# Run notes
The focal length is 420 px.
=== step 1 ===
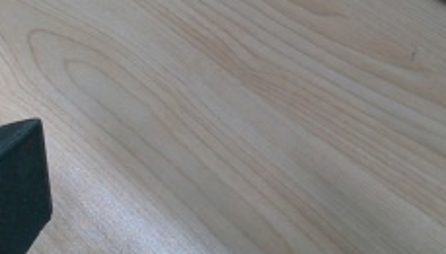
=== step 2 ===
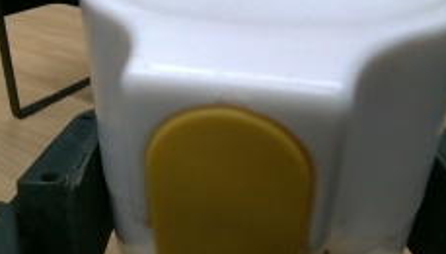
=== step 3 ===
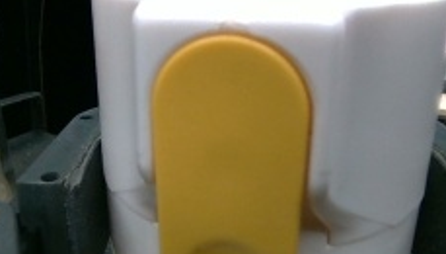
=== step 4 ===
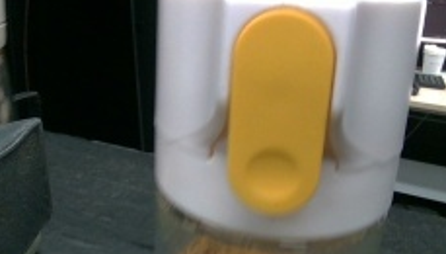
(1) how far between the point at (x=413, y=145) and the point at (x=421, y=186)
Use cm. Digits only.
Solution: 24.2
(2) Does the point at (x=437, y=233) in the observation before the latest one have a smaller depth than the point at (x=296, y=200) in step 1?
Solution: Yes.
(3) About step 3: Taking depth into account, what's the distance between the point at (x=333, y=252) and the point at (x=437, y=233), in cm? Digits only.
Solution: 2.6
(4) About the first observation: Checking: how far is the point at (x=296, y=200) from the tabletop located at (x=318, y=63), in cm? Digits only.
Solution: 10.4
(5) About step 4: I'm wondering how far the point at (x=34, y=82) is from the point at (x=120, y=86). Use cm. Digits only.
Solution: 30.9
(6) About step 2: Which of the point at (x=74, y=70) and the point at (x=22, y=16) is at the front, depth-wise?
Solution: point at (x=74, y=70)
